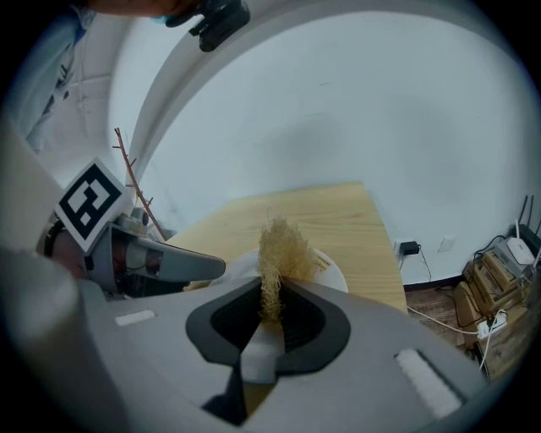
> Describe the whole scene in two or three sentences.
A gripper with dark, rounded jaws holds a tan, bristly or stringy item above a white plate on a light wooden table. Another gripper device with a black-and-white square marker is at the left, in front of a plain white wall. Cables, a power strip and some boxes sit on the floor at the right.
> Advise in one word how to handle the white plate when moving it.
Carefully
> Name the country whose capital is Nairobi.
Nairobi is the capital of Kenya.
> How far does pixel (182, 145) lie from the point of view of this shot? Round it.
63 cm
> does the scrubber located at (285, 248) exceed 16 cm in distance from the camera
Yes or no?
no
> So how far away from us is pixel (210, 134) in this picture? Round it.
51 cm
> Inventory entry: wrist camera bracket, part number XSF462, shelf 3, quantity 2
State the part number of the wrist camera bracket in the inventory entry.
The part number is XSF462.
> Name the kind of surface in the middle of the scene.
A light wooden tabletop
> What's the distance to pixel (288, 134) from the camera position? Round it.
39 cm
